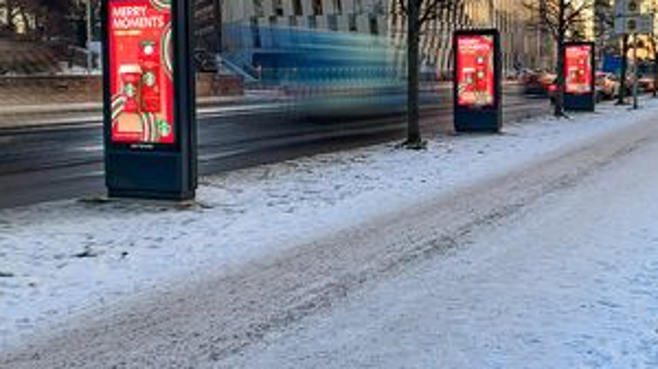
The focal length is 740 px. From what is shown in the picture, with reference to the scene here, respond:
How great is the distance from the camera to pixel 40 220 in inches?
372

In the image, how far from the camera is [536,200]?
982 cm

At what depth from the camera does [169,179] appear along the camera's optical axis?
1015cm

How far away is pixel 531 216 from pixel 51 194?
23.5ft

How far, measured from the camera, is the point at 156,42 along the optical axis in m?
10.0

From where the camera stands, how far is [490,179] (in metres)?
11.9

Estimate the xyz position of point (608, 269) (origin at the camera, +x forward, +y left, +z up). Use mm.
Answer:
(6387, -2483, -750)

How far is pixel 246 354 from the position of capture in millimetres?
4888

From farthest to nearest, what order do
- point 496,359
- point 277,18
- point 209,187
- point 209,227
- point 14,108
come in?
point 277,18 → point 14,108 → point 209,187 → point 209,227 → point 496,359

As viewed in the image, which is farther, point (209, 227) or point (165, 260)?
point (209, 227)

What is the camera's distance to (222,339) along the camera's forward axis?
520 centimetres

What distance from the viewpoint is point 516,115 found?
28360 mm

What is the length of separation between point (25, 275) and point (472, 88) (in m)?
15.1

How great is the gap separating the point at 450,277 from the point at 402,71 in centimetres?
2855

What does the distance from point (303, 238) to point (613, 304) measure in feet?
11.9

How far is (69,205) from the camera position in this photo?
34.4 ft

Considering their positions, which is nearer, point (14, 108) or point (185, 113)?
point (185, 113)

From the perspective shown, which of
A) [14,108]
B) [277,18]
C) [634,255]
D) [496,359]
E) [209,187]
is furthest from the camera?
[277,18]

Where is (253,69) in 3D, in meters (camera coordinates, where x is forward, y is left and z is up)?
(53.91, 5.30, 8.37)

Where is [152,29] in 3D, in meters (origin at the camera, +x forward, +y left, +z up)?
(10.02, 2.30, 2.06)

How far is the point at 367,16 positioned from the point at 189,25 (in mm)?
63091

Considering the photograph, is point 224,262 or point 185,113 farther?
point 185,113

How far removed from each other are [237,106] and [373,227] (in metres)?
28.9
